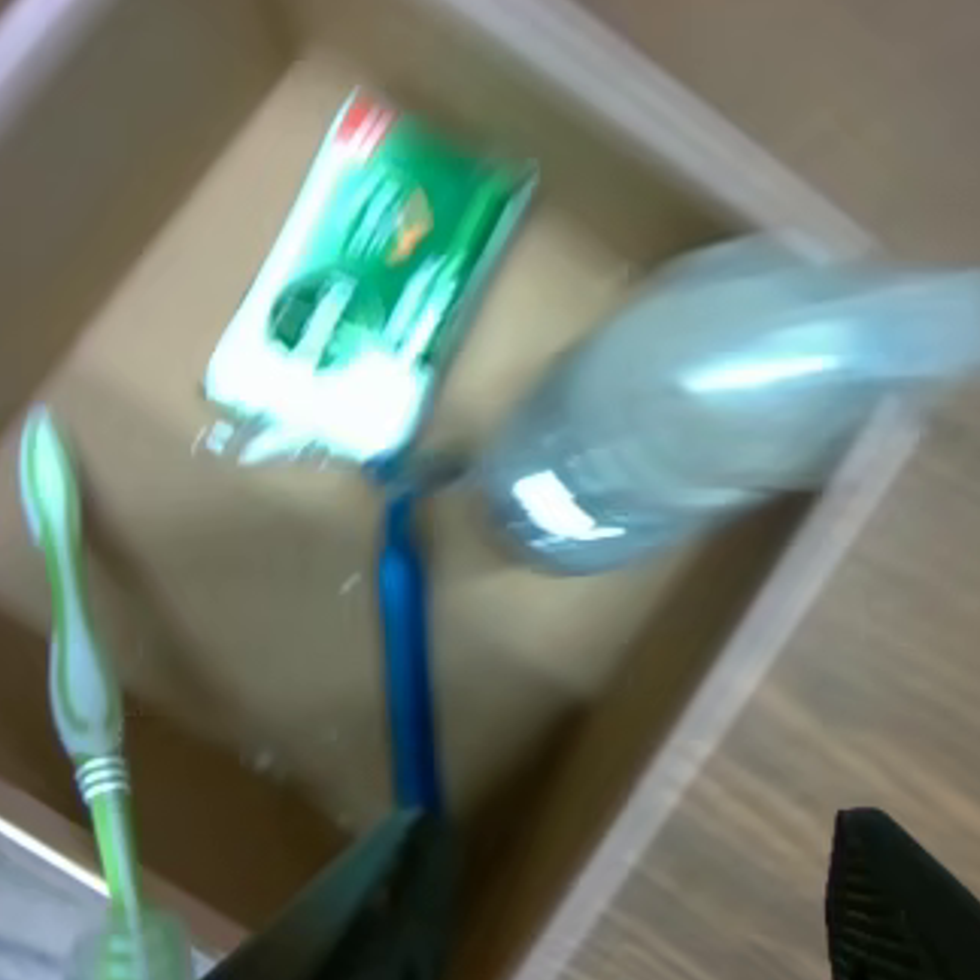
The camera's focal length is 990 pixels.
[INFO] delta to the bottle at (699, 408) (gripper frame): right by 0.013 meters, then up by 0.017 meters, then forward by 0.087 meters
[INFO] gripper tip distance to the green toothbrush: 0.119 meters
